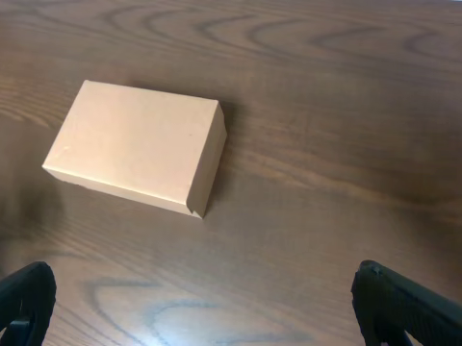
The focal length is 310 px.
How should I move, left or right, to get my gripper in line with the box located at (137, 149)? Left
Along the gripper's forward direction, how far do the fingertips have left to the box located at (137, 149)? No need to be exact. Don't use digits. Twenty-eight centimetres
